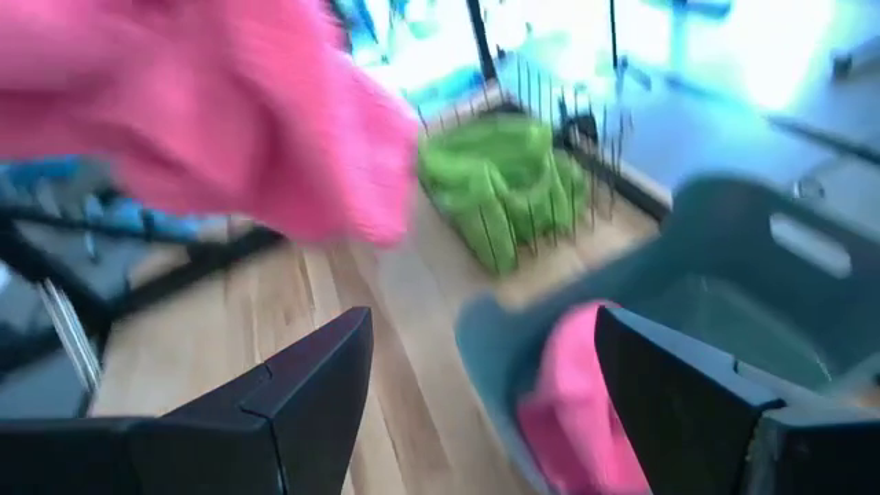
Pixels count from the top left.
Q1. In the camera frame, which vertical direction should the end effector take to reach the carried towel at pixel (191,112): down or up?
A1. up

Q2. What depth direction, closer to the camera or farther from it, takes the tub at pixel (715,261) to the carried towel at pixel (191,112)?
A2. closer

Q3. Where is the carried towel at pixel (191,112) relative to the tub at pixel (715,261) in the image, left or right?
A3. left

Q4. Vertical direction only, in the image: which way is the tub at pixel (715,261) from the carried towel at pixel (191,112), up or down?
A4. down

